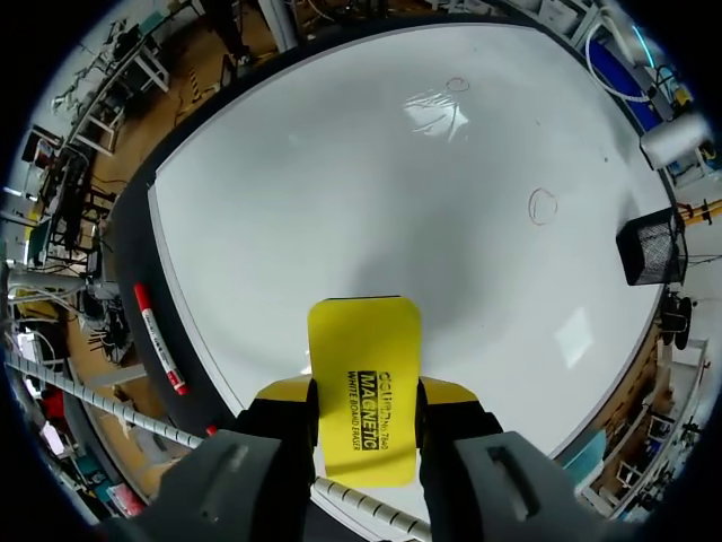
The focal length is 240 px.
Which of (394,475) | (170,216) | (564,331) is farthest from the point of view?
(170,216)

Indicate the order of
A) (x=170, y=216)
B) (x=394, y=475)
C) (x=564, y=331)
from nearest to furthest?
(x=394, y=475) → (x=564, y=331) → (x=170, y=216)

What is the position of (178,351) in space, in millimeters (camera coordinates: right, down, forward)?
(-205, 82, 189)

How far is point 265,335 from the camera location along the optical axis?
181 mm

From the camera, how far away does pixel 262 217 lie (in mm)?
189

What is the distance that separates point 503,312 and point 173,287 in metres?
0.319

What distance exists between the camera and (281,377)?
177 mm

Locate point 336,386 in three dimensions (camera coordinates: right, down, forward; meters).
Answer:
(-0.013, 0.046, 0.092)

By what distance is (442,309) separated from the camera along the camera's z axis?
0.175 metres

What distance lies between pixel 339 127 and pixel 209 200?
0.149 m

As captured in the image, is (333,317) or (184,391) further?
(184,391)

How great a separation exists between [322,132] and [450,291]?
18.3 cm

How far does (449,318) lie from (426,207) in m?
0.090

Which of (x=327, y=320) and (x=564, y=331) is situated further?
(x=564, y=331)

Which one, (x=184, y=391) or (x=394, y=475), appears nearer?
(x=394, y=475)

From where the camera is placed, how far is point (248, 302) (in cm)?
18.4

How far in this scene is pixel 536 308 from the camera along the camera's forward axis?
17.1 centimetres

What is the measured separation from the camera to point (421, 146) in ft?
0.612

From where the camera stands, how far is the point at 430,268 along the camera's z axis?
0.585ft

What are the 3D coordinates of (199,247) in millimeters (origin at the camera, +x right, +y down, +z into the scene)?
(-165, -28, 191)

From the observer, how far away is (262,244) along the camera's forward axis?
0.187 m

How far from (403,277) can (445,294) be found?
0.035 metres

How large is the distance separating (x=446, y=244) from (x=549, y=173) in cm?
15.6
